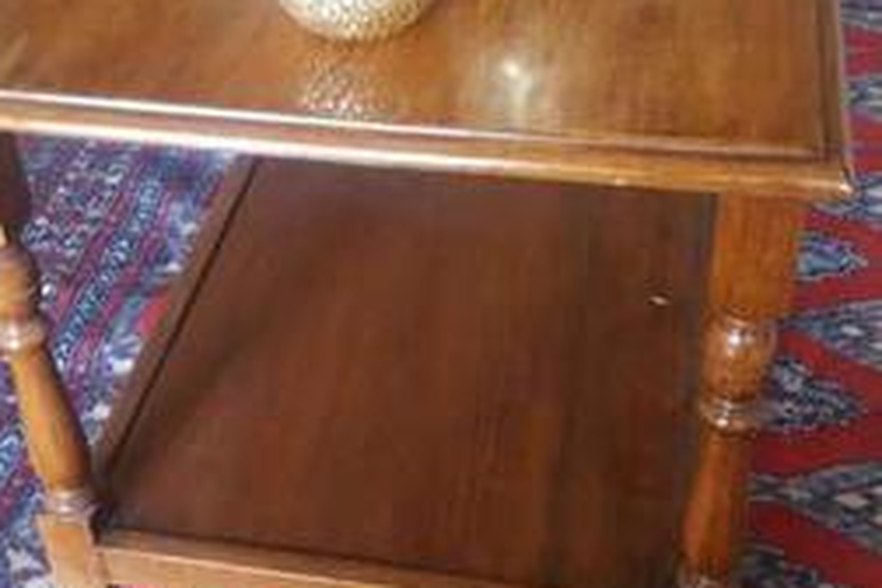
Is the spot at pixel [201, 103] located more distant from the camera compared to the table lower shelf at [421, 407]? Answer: No.
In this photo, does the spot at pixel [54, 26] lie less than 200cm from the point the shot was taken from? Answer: Yes.
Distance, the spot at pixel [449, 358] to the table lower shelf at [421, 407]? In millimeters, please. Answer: Approximately 58mm.
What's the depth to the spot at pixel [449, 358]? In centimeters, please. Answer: About 166.7cm.
